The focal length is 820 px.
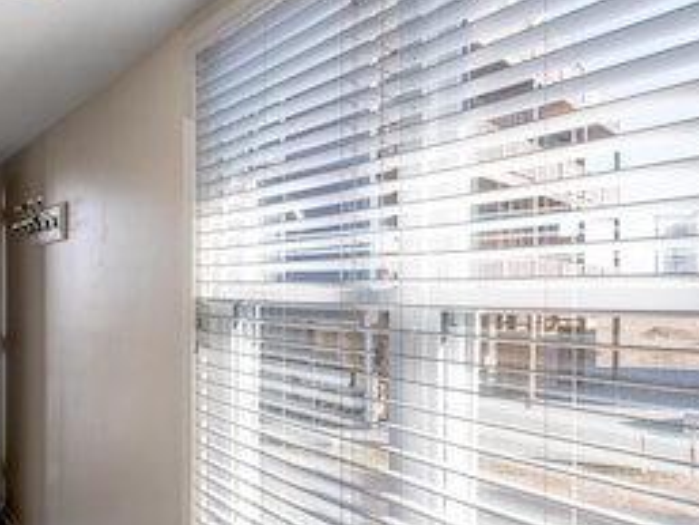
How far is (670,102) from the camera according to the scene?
1.00m

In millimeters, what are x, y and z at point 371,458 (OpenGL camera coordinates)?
(45, -396, -1636)

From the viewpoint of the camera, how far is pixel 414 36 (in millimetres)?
1495

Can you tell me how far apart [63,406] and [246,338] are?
195cm

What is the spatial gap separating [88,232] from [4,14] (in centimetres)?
119

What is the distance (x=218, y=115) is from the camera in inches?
89.9

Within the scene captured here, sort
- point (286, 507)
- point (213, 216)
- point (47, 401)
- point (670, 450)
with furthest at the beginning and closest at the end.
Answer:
point (47, 401) > point (213, 216) > point (286, 507) > point (670, 450)

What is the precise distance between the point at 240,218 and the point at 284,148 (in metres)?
0.31

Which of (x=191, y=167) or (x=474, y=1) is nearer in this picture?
(x=474, y=1)

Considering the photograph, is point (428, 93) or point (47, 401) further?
point (47, 401)

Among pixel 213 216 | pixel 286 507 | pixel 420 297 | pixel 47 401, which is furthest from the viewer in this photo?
pixel 47 401

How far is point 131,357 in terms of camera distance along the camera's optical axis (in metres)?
2.89

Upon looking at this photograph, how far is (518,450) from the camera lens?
4.06 ft

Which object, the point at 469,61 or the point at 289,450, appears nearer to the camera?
the point at 469,61

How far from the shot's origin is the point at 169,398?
8.33 feet

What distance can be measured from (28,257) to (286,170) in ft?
10.1

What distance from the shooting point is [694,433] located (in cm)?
98

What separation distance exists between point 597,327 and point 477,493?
1.38ft

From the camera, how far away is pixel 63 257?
12.4 feet

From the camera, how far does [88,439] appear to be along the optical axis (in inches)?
133

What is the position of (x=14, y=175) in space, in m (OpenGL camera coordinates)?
(-1.95, 0.50, -4.88)

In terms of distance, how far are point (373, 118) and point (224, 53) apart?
82cm

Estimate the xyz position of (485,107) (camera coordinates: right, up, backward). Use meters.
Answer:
(0.22, 0.24, -1.30)
